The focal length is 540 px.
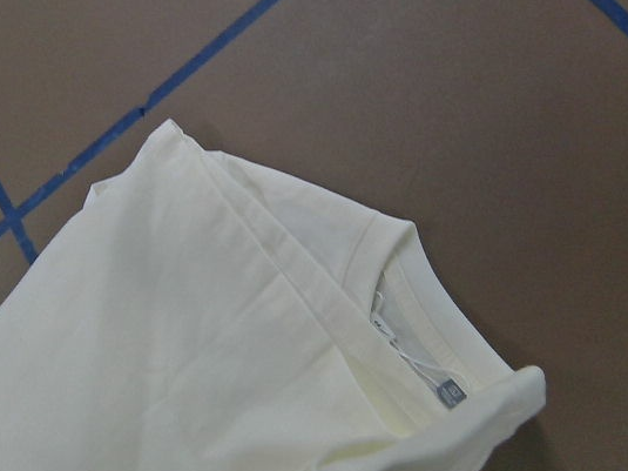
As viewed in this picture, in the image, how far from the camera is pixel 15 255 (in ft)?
1.277

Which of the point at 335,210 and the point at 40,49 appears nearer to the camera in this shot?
the point at 335,210

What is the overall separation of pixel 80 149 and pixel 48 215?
0.174 feet

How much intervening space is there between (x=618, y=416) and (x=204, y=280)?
0.788ft

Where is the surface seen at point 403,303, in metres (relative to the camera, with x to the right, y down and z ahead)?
(0.051, 0.039, 0.315)

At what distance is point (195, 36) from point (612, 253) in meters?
0.301

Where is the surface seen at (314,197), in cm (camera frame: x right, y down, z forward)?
(0.0, -2.3, 33.6)

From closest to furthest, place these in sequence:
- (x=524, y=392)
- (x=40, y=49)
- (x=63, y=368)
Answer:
(x=524, y=392) < (x=63, y=368) < (x=40, y=49)

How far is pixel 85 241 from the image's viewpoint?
0.366 meters

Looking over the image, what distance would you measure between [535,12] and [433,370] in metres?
0.221

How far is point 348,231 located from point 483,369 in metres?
0.107

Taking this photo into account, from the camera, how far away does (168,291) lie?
34.5cm

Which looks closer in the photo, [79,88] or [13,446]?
[13,446]

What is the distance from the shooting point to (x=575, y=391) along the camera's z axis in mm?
294

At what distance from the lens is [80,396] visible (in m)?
0.347

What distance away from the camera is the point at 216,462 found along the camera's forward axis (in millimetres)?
318

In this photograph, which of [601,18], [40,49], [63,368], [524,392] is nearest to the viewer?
[524,392]

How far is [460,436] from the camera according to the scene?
0.706ft

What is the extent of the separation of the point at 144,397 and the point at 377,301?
0.513ft

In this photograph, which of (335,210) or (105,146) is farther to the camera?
(105,146)

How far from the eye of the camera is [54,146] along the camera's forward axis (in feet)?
1.305

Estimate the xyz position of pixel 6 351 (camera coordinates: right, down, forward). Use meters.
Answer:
(-0.214, 0.081, 0.371)

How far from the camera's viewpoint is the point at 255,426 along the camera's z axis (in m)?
0.314
